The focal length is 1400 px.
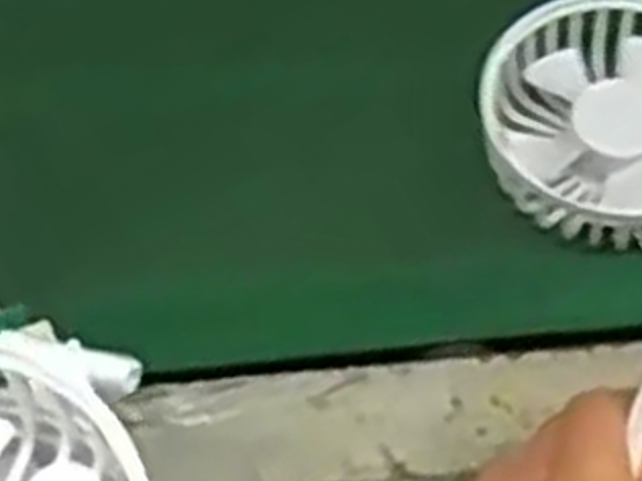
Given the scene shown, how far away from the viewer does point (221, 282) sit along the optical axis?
0.455 m

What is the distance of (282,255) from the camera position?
46.3cm

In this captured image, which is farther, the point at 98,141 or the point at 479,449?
the point at 98,141

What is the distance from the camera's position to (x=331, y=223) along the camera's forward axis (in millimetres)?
471

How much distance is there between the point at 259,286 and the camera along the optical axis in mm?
454

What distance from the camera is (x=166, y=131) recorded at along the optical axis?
1.657 feet

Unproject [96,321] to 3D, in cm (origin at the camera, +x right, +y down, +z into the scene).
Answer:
(-6.7, 2.4, 43.8)

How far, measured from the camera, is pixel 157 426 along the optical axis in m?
0.416

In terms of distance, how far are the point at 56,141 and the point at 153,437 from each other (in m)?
0.128

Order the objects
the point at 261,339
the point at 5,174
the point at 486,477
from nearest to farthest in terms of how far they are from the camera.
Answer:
1. the point at 486,477
2. the point at 261,339
3. the point at 5,174

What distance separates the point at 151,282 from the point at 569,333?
0.434ft

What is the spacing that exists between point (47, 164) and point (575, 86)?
18.0cm

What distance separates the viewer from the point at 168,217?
0.475 metres

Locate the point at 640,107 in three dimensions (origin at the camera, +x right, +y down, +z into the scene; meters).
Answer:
(0.103, -0.043, 0.444)

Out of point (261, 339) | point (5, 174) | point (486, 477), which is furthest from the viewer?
point (5, 174)

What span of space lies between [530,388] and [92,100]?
19.5 cm

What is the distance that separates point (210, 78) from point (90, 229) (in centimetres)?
8.5

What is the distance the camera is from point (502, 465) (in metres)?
0.378

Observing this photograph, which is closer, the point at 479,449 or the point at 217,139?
the point at 479,449

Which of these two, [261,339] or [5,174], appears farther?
[5,174]

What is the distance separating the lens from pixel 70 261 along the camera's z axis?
458 mm

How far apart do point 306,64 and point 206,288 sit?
11.5 cm

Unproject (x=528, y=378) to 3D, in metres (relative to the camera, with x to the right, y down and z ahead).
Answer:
(0.062, 0.042, 0.420)
